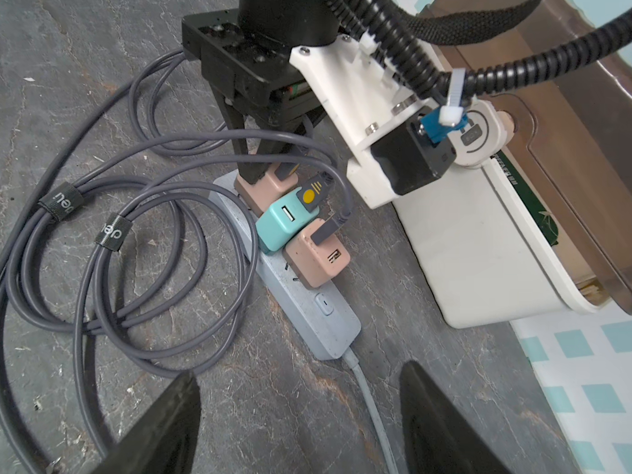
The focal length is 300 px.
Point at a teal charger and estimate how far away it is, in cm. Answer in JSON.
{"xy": [287, 216], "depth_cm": 22.4}
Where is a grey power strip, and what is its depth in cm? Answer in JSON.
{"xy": [323, 318], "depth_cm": 25.5}
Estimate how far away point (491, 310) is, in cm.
29.9
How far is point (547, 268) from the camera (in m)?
0.250
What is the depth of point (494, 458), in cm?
6.2
